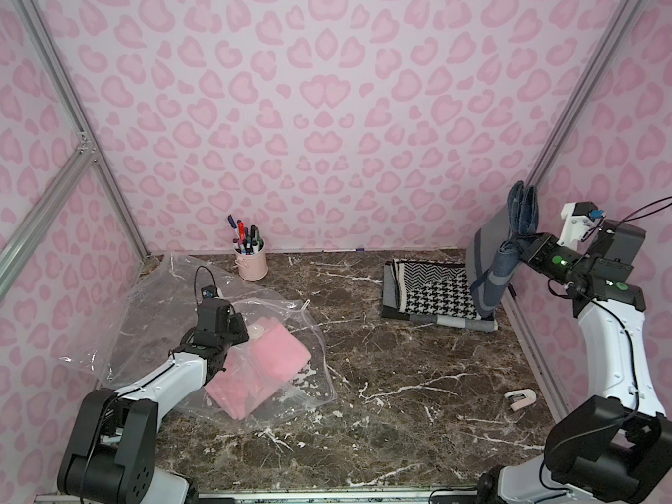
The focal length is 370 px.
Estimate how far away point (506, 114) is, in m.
0.93
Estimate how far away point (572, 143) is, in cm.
93.1
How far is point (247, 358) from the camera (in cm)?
89.3
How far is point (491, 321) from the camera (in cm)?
102.7
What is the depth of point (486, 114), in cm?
93.0
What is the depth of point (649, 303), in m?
0.74
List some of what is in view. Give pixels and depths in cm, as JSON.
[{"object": "grey black checked blanket", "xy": [484, 325], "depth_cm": 100.8}, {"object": "white pink bag clip", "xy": [520, 399], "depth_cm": 88.7}, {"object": "pink metal pen cup", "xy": [254, 268], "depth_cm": 112.5}, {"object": "blue capped pen", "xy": [230, 220], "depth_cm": 109.0}]
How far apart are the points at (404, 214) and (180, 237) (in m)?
0.73
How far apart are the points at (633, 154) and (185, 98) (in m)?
1.00
